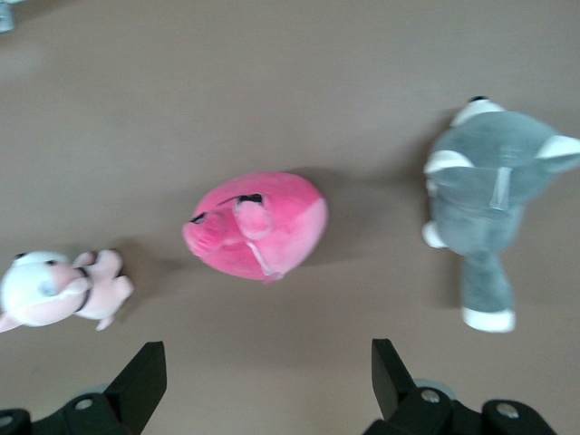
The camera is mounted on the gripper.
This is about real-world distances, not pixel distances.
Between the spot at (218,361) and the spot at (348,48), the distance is 56.5 centimetres.
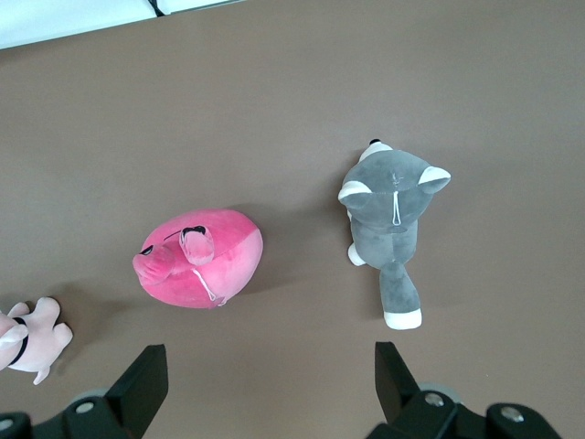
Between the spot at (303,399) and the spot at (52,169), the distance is 60.2 centimetres.
